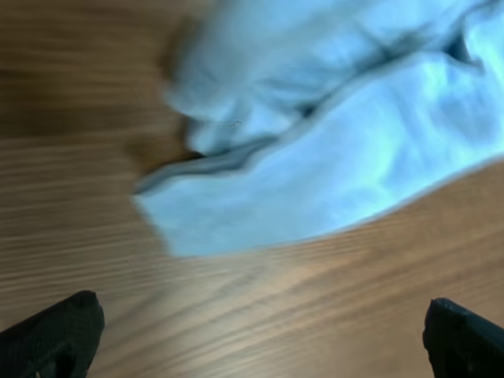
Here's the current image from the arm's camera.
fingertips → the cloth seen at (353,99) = 93 mm
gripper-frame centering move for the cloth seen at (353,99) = 37 mm right, 44 mm up
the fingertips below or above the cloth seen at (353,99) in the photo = below
